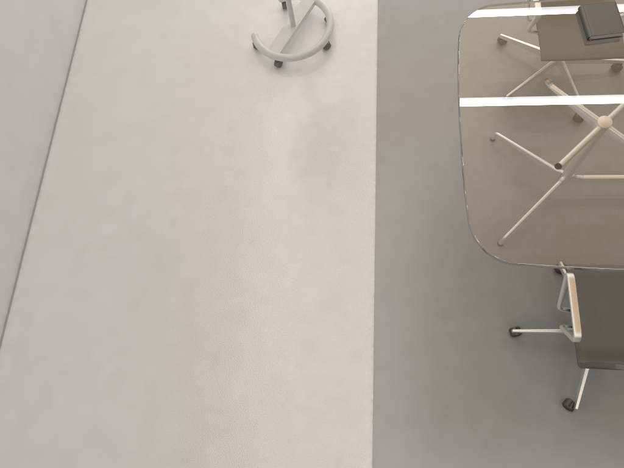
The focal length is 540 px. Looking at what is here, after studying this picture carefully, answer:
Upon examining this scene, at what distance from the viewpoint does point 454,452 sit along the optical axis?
102 inches

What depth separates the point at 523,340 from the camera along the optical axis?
2.74 m

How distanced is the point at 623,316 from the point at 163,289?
2301 millimetres

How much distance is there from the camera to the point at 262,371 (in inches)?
112

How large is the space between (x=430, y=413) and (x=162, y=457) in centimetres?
137

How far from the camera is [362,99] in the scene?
3.36 metres

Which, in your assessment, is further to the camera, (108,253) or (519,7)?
(108,253)

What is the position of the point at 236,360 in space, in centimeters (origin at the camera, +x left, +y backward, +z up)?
(40, -287, -67)

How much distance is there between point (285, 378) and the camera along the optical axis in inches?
111

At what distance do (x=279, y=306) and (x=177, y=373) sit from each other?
0.65 meters

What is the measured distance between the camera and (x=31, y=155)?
332cm

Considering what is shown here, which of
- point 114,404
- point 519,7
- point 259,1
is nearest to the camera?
point 519,7

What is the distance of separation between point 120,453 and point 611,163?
2.70 m

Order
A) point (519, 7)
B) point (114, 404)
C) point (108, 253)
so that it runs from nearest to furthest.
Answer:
point (519, 7) < point (114, 404) < point (108, 253)

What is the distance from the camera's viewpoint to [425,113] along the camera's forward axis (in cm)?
327

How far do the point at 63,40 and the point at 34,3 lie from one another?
33cm

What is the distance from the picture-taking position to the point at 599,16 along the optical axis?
2.49 m

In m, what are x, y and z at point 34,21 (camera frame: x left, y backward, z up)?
(1.71, -3.34, 1.31)

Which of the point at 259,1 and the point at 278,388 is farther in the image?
the point at 259,1

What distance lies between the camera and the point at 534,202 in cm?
224

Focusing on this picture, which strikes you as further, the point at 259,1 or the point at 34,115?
the point at 259,1

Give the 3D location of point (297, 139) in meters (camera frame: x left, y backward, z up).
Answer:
(0.09, -3.31, 0.58)

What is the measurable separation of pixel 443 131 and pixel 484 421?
5.36ft
